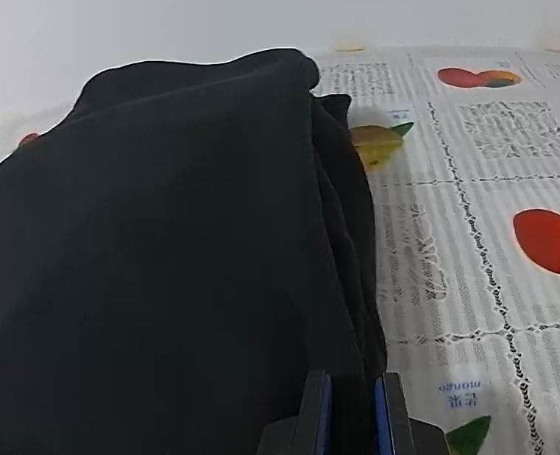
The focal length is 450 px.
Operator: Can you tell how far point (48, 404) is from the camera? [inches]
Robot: 5.0 inches.
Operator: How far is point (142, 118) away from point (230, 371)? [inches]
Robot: 6.6 inches.
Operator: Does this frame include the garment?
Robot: Yes.
